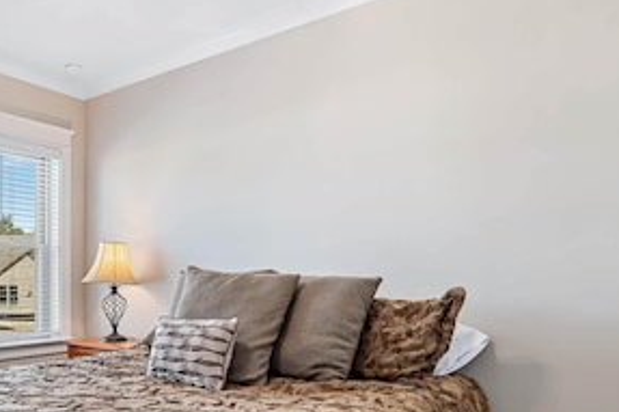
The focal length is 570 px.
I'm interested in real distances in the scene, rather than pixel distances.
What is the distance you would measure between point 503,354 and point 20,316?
3.18 meters

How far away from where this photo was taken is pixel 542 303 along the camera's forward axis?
269 cm

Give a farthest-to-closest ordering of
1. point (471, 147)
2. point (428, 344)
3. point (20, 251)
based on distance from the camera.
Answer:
1. point (20, 251)
2. point (471, 147)
3. point (428, 344)

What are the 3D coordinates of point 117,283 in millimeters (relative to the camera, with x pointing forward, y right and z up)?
(3884, -1379, -556)

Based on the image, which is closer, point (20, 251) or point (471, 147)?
point (471, 147)

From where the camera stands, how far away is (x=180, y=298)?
2.70 m

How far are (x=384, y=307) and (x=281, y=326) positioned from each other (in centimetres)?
46

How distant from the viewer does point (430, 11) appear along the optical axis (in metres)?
3.10

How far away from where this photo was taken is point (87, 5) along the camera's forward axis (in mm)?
3189

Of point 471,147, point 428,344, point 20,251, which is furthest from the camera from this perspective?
point 20,251

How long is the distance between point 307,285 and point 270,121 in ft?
4.17

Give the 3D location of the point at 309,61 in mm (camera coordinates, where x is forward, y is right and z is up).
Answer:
(3405, -33, 793)

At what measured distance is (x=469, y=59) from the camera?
9.77 ft

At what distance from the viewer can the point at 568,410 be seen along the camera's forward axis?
2.59 m

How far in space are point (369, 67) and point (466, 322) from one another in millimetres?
1395

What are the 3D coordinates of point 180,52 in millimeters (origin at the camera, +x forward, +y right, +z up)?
(3888, -890, 1010)

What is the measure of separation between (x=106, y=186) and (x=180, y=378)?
2.46 meters

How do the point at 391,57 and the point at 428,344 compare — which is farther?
the point at 391,57

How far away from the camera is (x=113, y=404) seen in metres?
1.73

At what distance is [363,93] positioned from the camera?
3.23m

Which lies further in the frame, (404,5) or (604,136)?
(404,5)

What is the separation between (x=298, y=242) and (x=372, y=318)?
90 cm

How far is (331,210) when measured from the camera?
10.6ft
